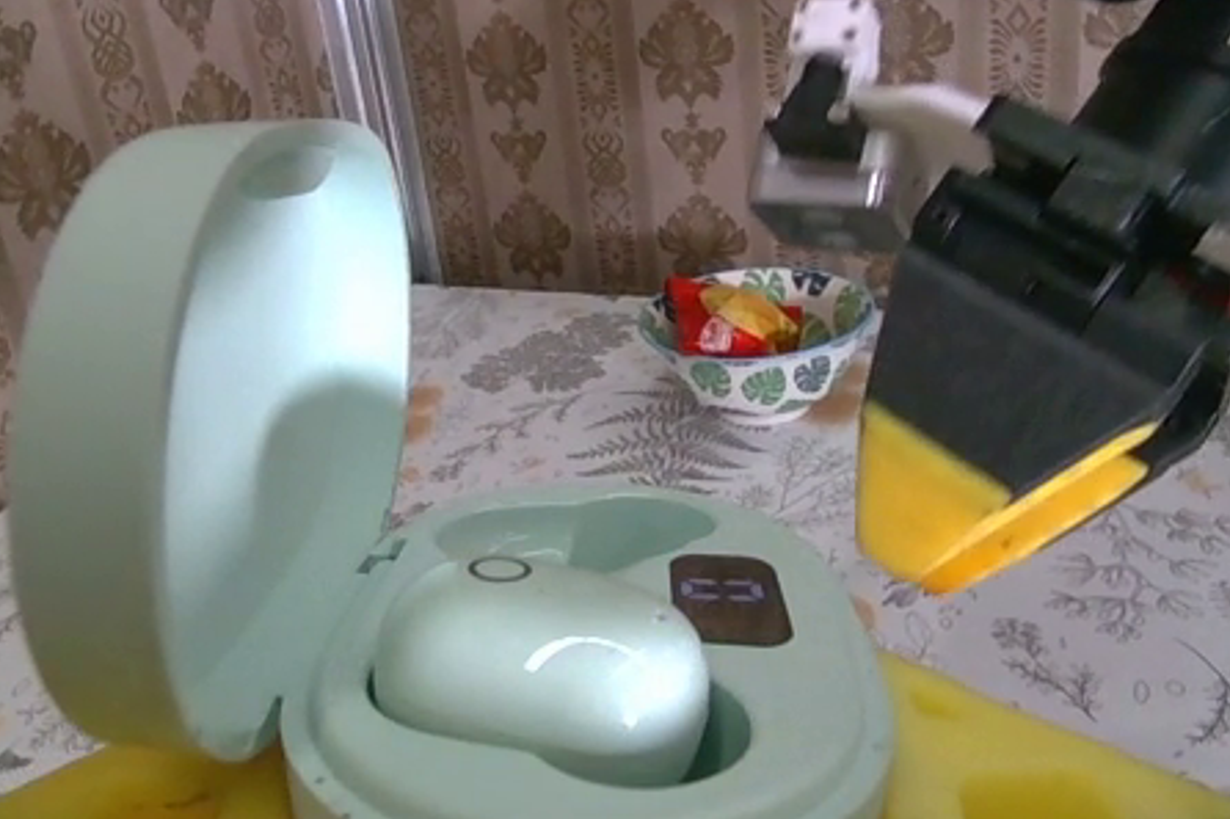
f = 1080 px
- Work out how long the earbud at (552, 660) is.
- Somewhere around 0.8 in.
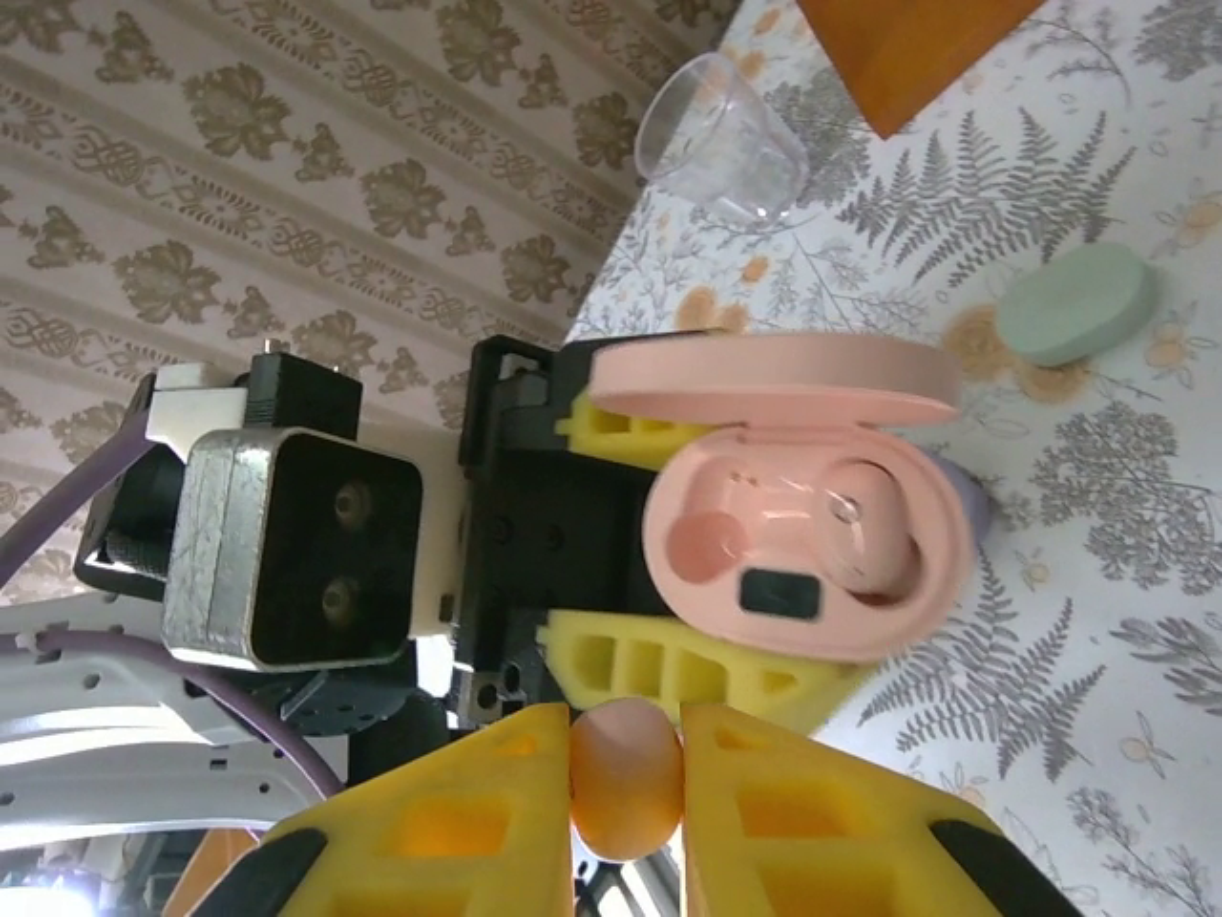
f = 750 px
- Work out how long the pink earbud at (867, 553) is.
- Somewhere around 0.9 in.
